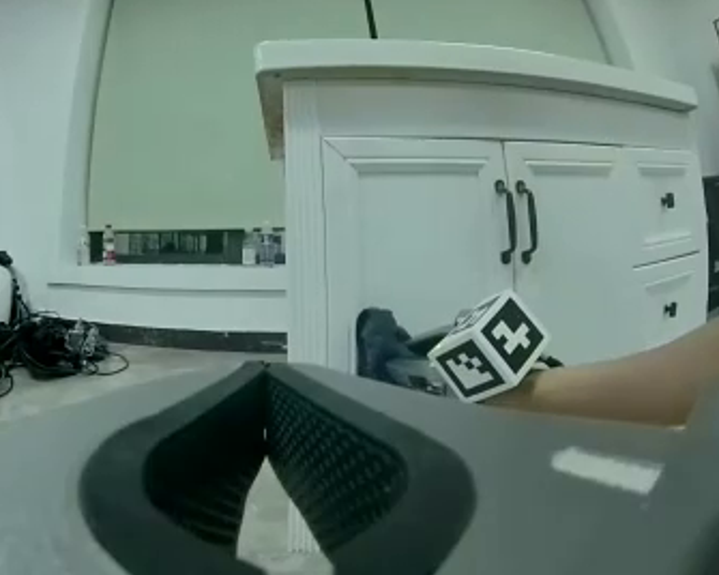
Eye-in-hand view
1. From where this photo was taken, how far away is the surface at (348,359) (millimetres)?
About 450 mm.
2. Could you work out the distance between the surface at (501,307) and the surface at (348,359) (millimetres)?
Just about 215 mm.
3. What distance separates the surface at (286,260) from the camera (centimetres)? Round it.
Depth: 41 cm.
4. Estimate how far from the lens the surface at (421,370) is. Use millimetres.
388 mm or so.
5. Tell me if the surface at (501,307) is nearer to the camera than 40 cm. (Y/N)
Y
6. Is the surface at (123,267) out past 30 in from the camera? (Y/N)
Y
